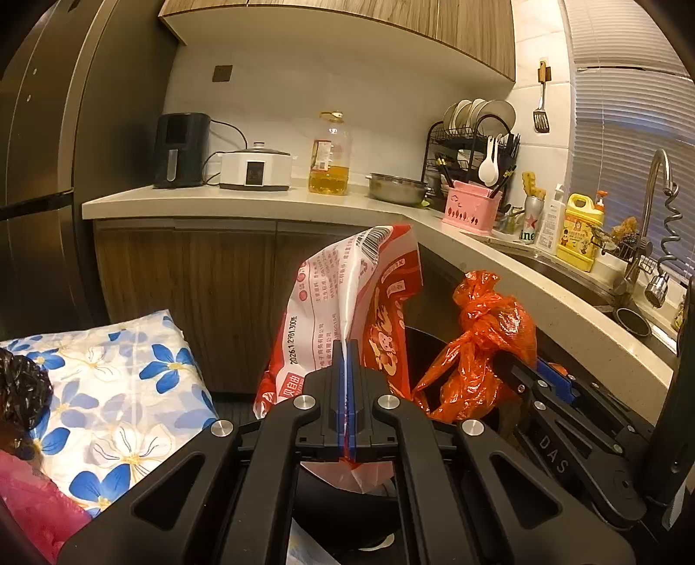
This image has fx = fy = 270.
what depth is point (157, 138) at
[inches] 28.6 in.
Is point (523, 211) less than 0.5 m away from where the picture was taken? no
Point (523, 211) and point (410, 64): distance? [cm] 91.1 cm or so.
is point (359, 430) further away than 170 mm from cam no
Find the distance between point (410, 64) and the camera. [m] Point (410, 64) sits about 0.990 m away.
